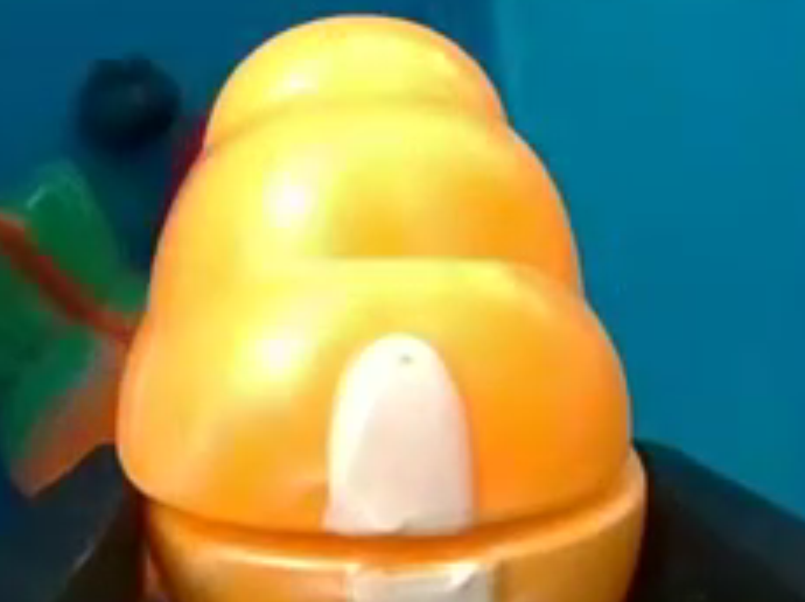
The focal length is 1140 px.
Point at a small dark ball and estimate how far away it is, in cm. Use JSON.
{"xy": [131, 99], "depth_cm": 17.7}
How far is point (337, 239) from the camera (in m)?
0.09
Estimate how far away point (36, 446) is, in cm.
14.4
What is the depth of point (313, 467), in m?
0.08
